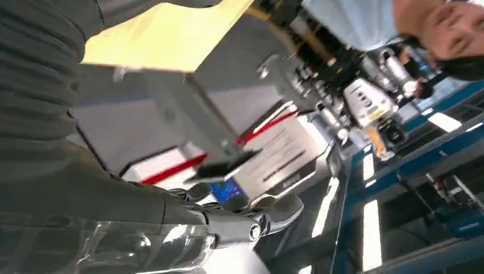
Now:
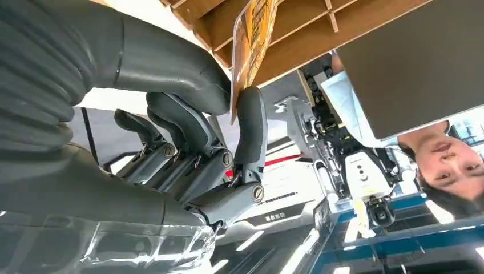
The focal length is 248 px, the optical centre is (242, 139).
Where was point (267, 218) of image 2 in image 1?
[285, 185]
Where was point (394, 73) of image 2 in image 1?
out of view
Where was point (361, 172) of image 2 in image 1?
[363, 99]
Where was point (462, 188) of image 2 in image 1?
[479, 46]
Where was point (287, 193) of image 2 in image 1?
[295, 155]
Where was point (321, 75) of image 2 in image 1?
[296, 19]
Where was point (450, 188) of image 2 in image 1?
[467, 51]
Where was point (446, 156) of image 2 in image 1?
[453, 21]
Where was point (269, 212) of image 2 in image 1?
[285, 179]
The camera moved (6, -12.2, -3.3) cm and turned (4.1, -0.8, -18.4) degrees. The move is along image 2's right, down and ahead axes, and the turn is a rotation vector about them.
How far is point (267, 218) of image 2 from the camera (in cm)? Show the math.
Match in image 1: (285, 185)
Lens distortion: small
Corrected for the turn = (285, 185) rotated by (-4.1, 0.8, 18.4) degrees = (269, 216)
Shift in x = 269 − 267 = 2 px, too small to triangulate
Depth by eye ≈ 850.2 cm
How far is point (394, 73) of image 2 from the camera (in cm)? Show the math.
Match in image 1: out of view, so can't triangulate
Depth by eye ≈ 27.4 cm
